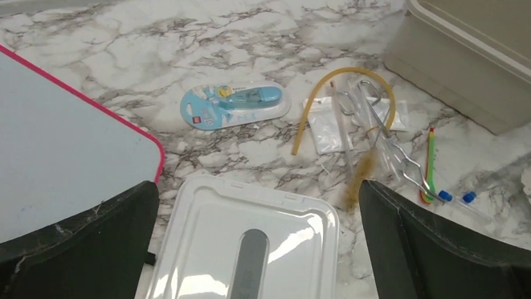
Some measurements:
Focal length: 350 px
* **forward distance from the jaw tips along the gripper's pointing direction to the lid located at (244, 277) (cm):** 6
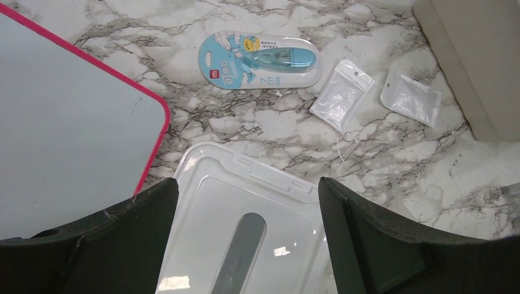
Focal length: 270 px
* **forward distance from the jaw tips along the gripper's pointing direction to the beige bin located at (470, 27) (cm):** 26
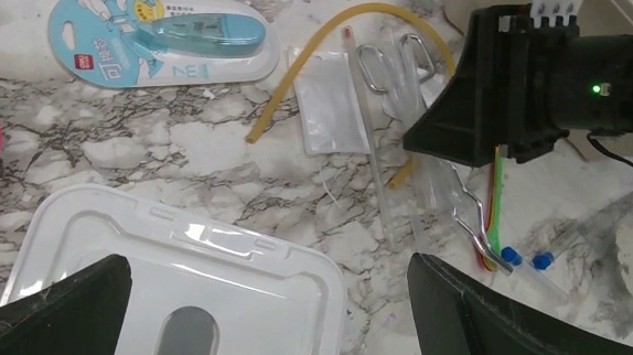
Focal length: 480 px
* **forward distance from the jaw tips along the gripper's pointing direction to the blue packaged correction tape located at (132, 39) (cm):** 23
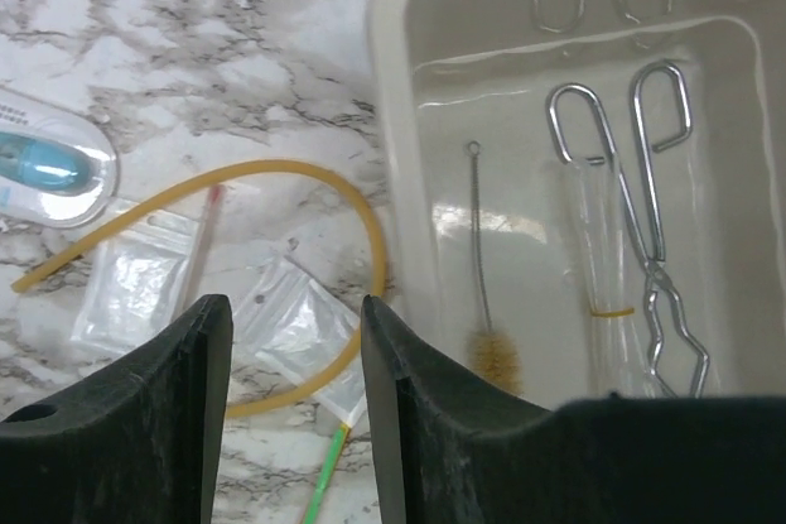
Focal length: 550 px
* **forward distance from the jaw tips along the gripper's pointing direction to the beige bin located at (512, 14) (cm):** 14
